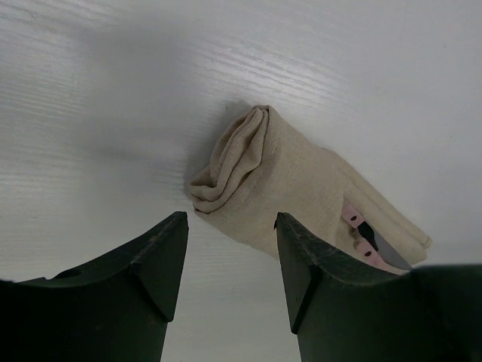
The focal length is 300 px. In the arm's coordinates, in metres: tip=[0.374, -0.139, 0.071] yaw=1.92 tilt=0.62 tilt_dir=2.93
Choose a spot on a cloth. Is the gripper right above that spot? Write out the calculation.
Cloth: at (265, 171)
Spot straight below the gripper: (212, 191)
Gap right in the picture ≈ 0.031 m
Gap up in the picture ≈ 0.012 m
Picture right, in the arm's axes = (cos(yaw), sin(yaw)) = (cos(1.92), sin(1.92)) = (-0.342, 0.940)
Picture up, in the arm's axes = (-sin(yaw), cos(yaw)) = (-0.940, -0.342)
Move = gap right * picture right + gap up * picture up = 0.031 * (-0.342, 0.940) + 0.012 * (-0.940, -0.342) = (-0.022, 0.025) m
New position = tip + move = (0.374, -0.139) + (-0.022, 0.025) = (0.352, -0.114) m
Distance to move = sqrt((-0.022)^2 + 0.025^2) = 0.033 m
Lined up (within 0.02 m)? 0.033 >= 0.02, so no
